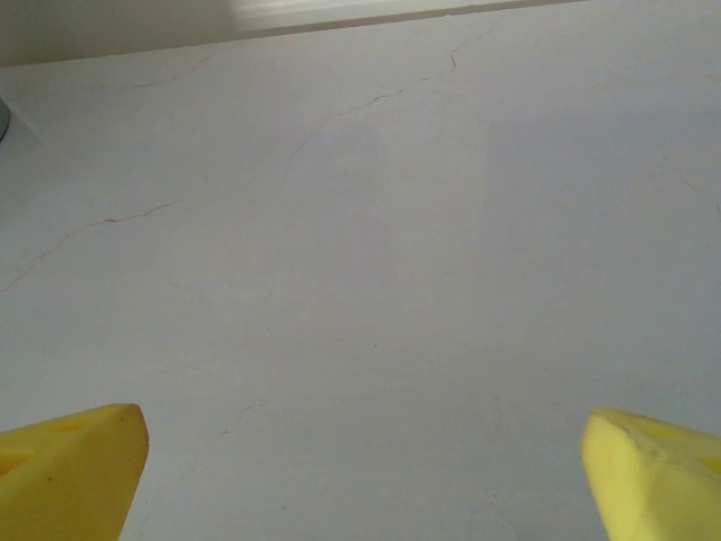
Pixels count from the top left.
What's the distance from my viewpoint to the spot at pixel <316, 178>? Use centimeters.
Its depth is about 25.8cm.
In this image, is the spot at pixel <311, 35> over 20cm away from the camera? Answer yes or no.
yes
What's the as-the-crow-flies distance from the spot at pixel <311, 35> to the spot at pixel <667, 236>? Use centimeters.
Roughly 32.1cm.
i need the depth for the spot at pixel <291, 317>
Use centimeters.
Approximately 19.9cm.
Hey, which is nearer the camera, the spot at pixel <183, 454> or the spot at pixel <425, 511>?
The spot at pixel <425, 511>, by the look of it.
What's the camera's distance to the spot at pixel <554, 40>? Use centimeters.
Roughly 31.6cm.
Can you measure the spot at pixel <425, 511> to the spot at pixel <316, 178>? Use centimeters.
18.1cm or so.
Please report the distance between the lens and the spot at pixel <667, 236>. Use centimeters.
The spot at pixel <667, 236> sits about 19.5cm away.
